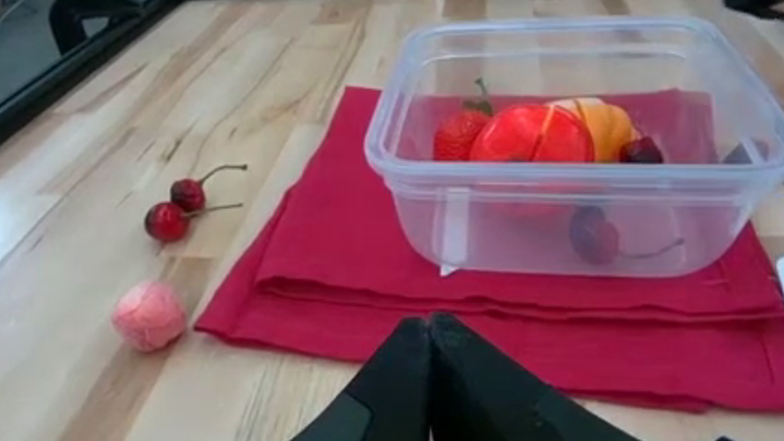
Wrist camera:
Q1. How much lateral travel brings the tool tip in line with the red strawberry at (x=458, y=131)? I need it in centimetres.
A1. 4 cm right

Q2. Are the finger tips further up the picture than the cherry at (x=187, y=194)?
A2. No

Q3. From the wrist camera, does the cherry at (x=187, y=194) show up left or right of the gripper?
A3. Left

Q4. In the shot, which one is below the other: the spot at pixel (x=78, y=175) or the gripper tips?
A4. The gripper tips

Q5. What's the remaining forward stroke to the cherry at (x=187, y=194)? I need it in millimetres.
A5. About 242 mm

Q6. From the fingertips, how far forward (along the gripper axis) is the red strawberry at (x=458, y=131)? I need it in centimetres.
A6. About 25 cm

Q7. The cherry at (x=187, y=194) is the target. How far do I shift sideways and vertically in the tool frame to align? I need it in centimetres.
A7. 12 cm left, then 4 cm down

